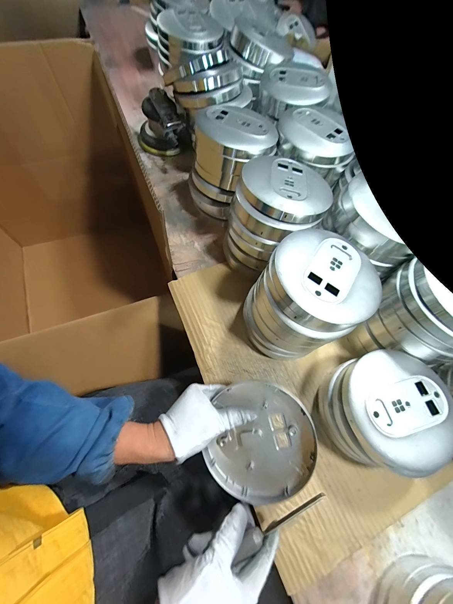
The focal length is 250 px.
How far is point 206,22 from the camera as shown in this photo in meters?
0.52

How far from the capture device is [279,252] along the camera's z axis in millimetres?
303

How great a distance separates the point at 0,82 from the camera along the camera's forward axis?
504 mm

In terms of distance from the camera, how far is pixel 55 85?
0.55 m

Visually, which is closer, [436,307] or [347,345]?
[436,307]

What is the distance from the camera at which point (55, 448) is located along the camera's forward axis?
10.36 inches

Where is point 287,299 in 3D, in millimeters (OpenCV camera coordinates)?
(80, -4, 326)

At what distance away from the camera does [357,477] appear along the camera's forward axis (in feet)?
1.12

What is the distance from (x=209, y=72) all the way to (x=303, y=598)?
786 millimetres

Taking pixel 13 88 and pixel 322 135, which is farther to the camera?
pixel 13 88

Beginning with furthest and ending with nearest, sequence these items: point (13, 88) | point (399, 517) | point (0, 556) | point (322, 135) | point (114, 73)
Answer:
point (114, 73) > point (13, 88) > point (322, 135) > point (399, 517) > point (0, 556)

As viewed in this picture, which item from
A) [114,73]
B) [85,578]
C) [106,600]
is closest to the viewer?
[85,578]

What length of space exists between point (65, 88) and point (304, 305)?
72.4cm

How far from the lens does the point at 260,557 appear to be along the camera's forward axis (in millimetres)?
261

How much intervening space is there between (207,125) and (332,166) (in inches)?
8.47

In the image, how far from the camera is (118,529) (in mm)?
288

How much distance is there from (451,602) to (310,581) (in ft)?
0.45

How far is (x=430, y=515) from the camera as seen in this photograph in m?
0.34

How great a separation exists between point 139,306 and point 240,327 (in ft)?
0.72

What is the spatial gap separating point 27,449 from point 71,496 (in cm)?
8.2

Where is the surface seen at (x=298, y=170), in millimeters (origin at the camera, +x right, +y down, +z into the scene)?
(109, -199, 377)

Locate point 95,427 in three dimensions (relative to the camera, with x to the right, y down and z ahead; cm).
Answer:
(-14.6, 14.0, 27.8)

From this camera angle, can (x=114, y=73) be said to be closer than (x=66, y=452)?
No
